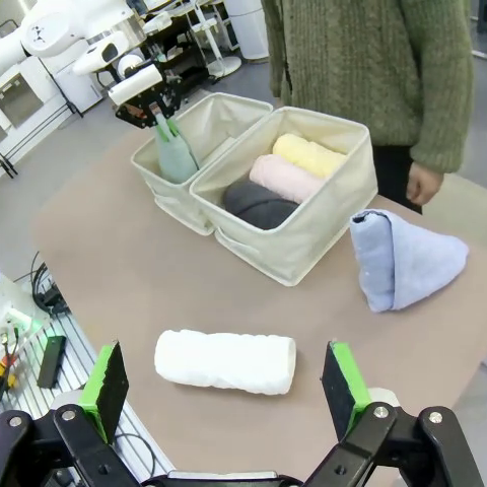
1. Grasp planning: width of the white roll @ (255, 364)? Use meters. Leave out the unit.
0.080
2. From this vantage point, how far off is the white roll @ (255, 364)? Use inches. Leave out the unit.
18.7
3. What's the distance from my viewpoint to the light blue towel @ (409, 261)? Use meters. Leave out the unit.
0.447
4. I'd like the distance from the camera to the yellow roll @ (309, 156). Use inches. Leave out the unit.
26.5
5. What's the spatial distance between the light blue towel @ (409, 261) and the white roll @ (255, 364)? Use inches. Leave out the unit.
9.8
